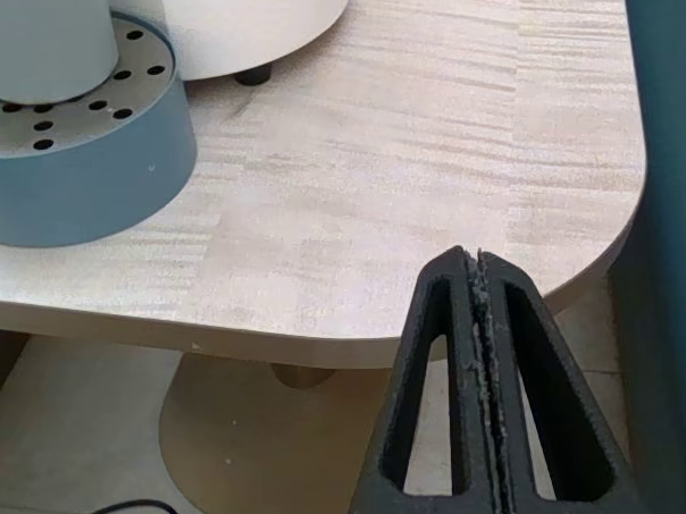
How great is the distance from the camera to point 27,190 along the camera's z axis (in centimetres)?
30.9

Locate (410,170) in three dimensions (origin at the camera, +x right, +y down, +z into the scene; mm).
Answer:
(34, -42, 361)

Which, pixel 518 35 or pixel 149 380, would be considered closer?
pixel 518 35

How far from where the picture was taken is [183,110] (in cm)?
35.5

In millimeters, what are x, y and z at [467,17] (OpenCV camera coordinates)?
(78, -149, 460)

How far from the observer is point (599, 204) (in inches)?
13.32

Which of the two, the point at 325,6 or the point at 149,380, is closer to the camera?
the point at 325,6

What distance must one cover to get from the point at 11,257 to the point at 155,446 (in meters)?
0.767

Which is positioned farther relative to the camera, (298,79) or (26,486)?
(26,486)

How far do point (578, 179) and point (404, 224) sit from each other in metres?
0.090

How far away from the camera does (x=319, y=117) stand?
0.395 metres

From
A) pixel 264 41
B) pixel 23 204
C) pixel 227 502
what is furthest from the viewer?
pixel 227 502

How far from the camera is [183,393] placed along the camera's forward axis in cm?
110.3

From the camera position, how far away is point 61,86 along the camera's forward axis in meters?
0.324

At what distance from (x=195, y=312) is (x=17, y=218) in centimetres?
8.6

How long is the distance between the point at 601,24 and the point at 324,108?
0.625 feet

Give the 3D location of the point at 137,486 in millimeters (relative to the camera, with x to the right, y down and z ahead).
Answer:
(-277, 313, 999)

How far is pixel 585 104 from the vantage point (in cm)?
39.3

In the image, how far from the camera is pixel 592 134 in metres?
0.375

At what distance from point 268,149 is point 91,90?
8.7cm

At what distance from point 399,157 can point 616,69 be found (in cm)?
15.1

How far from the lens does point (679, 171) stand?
2.560ft

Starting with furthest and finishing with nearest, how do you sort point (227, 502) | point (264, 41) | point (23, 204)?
1. point (227, 502)
2. point (264, 41)
3. point (23, 204)
